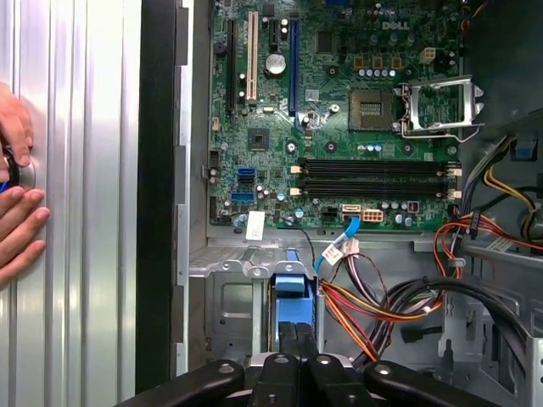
Please report the distance between the lens and the spot at (46, 208).
(1) 1021 mm
(2) 354 mm
(3) 209 mm
(4) 601 mm
(2) 354 mm
Report the depth value at the spot at (306, 342).
(1) 136 mm
(2) 238 mm
(1) 136 mm
Distance from camera: which is greater, the spot at (440, 111) or the spot at (496, 255)?
(1) the spot at (496, 255)
(2) the spot at (440, 111)
(2) the spot at (440, 111)
